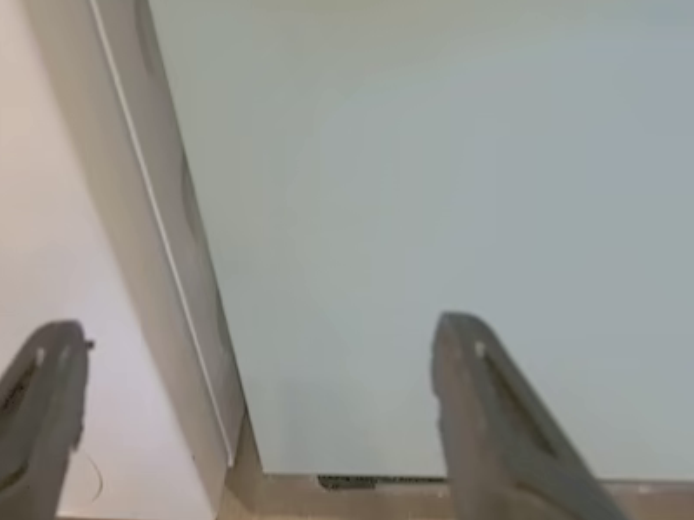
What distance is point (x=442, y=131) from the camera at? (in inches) 12
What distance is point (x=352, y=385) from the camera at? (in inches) 16
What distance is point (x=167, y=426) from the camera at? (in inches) 17
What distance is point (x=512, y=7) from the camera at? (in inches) 10
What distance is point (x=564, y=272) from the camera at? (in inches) 14
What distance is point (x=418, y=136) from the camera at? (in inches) 12
